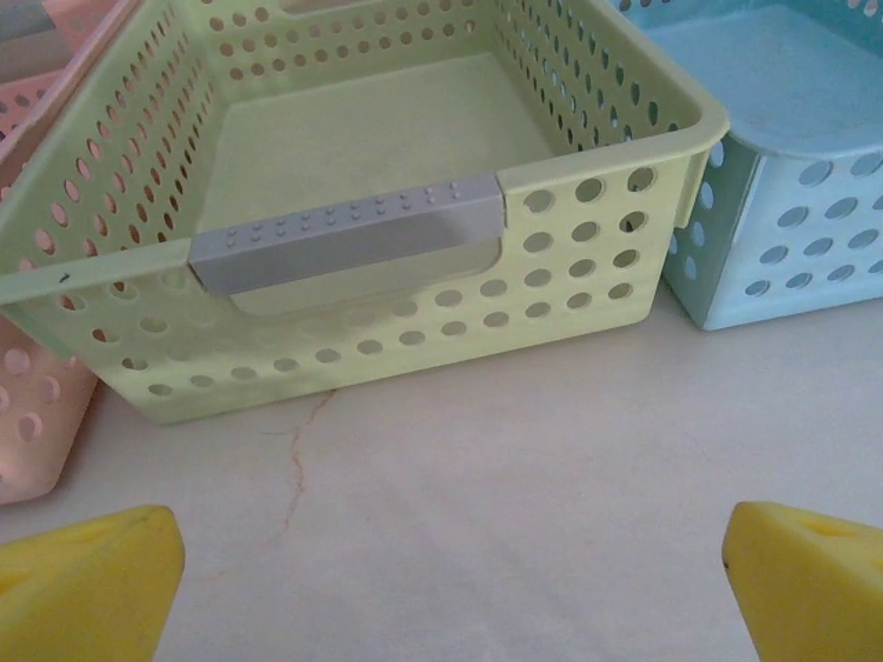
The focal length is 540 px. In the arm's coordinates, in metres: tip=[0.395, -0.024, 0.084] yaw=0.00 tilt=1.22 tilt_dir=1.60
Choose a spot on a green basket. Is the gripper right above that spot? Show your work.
Green basket: pixel (415, 166)
Where the gripper would land: (477, 641)
Error right in the image ≈ -0.022 m
Error up in the image ≈ 0.229 m
Image right, in the arm's axes = (cos(yaw), sin(yaw)) = (cos(0.00), sin(0.00)) = (1.000, 0.000)
Image up, in the arm's axes = (-sin(yaw), cos(yaw)) = (0.000, 1.000)
Move = error right * image right + error up * image up = -0.022 * (1.000, 0.000) + 0.229 * (0.000, 1.000) = (-0.022, 0.229) m
Target = tip + move = (0.395, -0.024) + (-0.022, 0.229) = (0.373, 0.205) m
Distance to move = sqrt((-0.022)^2 + 0.229^2) = 0.230 m
Lined up (within 0.02 m)? 0.230 >= 0.02, so no
